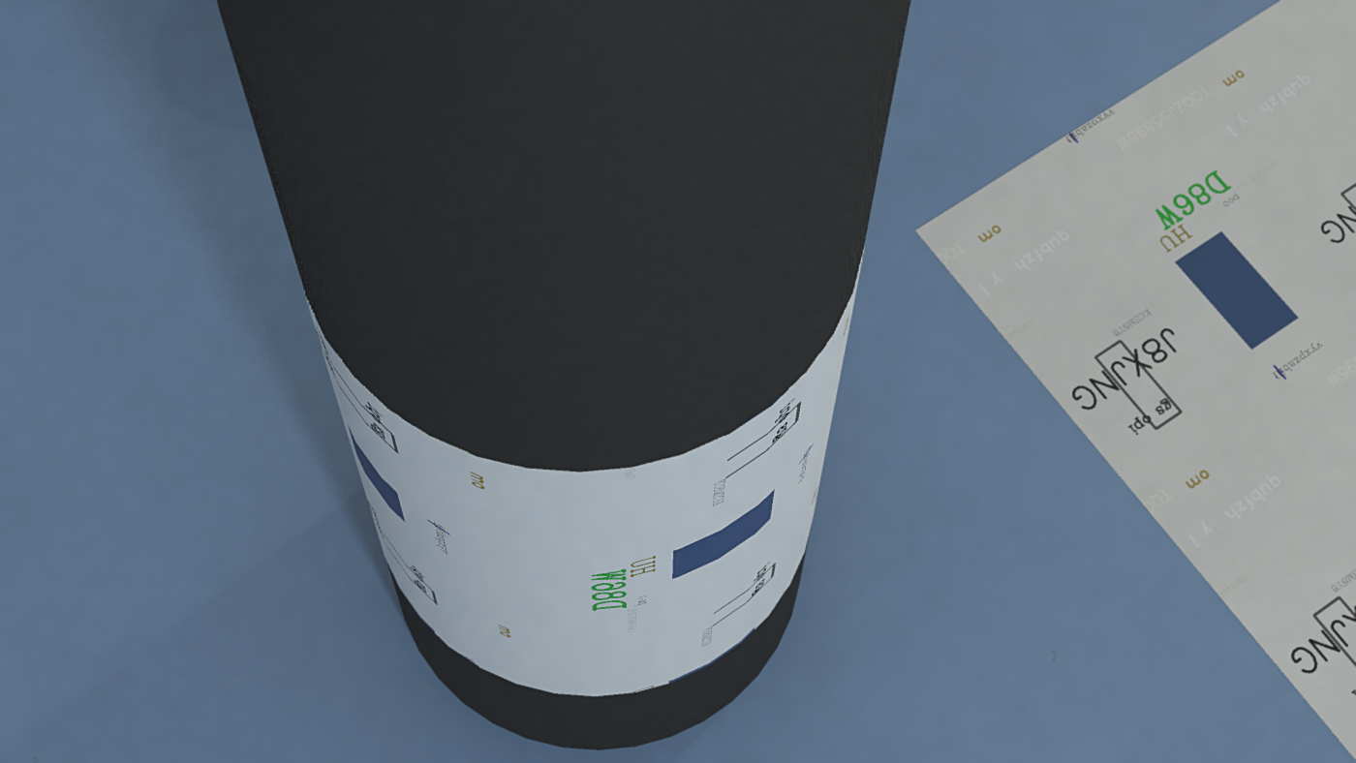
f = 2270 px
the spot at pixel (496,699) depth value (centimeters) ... 45.6
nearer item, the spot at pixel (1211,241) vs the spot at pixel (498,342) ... spot at pixel (498,342)
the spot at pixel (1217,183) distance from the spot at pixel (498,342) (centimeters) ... 28.3
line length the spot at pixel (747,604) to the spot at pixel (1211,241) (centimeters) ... 16.8
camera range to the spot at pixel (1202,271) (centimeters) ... 52.1
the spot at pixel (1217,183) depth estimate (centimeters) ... 53.0
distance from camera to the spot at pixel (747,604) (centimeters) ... 42.1
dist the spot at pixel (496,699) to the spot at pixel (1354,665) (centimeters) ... 18.2
